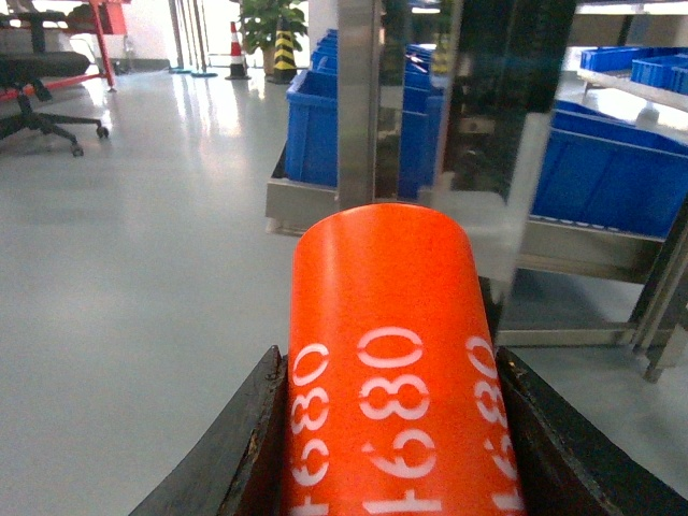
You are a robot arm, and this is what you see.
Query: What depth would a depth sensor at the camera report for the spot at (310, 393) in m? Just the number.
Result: 0.076
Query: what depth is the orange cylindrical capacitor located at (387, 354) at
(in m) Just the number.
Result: 0.074
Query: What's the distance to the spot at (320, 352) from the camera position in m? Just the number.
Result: 0.079
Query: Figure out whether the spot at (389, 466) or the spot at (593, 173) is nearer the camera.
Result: spot at (389, 466)
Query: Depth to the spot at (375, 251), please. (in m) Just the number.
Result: 0.086
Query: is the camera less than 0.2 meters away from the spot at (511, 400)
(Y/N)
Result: Y
